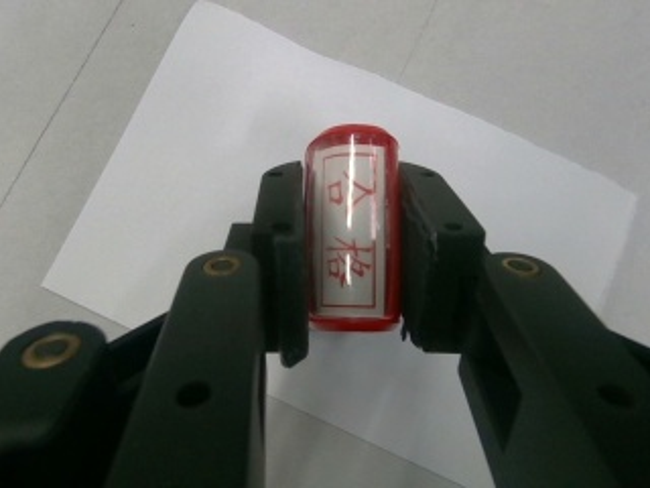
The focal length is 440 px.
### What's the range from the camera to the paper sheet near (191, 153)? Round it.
13 centimeters from the camera.

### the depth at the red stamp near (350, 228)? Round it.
Somewhere near 10 centimeters.

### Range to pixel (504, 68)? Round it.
Roughly 14 centimeters from the viewpoint.

